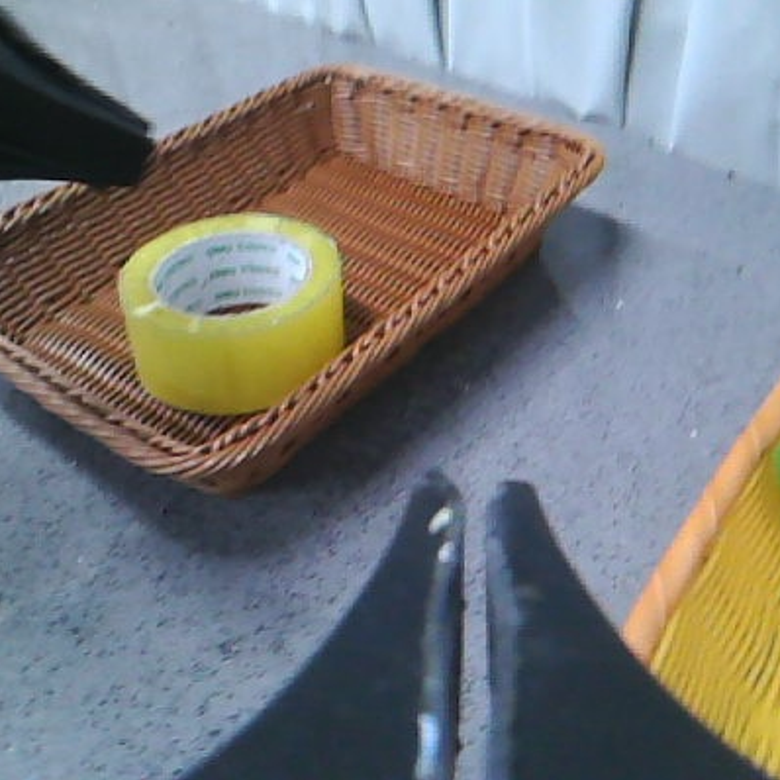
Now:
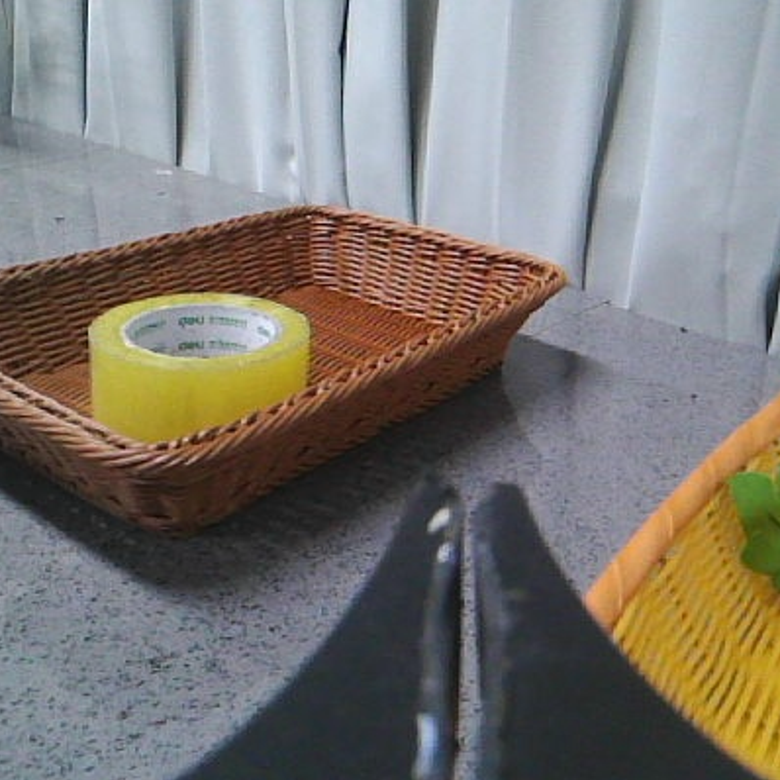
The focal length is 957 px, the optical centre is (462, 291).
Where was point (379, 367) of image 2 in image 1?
[414, 313]
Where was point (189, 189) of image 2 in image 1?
[199, 14]
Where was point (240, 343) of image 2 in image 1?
[271, 269]
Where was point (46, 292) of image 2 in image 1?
[69, 219]
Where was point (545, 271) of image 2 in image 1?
[583, 151]
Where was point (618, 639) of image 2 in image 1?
[659, 665]
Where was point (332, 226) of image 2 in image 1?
[353, 89]
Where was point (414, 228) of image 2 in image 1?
[440, 91]
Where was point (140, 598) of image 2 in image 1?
[204, 573]
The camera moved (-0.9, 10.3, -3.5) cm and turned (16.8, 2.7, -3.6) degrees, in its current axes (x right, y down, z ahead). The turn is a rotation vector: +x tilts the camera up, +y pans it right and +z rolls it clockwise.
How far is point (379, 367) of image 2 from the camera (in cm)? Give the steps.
Same point in image 1: (414, 313)
Lens distortion: small
With the camera's turn undone = (414, 313) rotated by (-16.8, -2.7, 3.6) degrees = (354, 600)
Parallax in y = 600 − 367 = 233 px
Pixels from centre = 600 − 291 = 309 px
Depth = (focal length × move down − pixels from centre × move ahead) / parallax = (957 × 10.3 − 309 × (-3.5)) / 233 = (9857.1 − (-1081.5)) / 233 = 10938.6 / 233 = 46.9 cm
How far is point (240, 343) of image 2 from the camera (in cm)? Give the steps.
Same point in image 1: (271, 269)
Lens distortion: small
With the camera's turn undone = (271, 269) rotated by (-16.8, -2.7, 3.6) degrees = (208, 543)
Parallax in y = 543 − 343 = 200 px
Pixels from centre = 543 − 291 = 252 px
Depth = (focal length × move down − pixels from centre × move ahead) / parallax = (957 × 10.3 − 252 × (-3.5)) / 200 = (9857.1 − (-882)) / 200 = 10739.1 / 200 = 53.7 cm
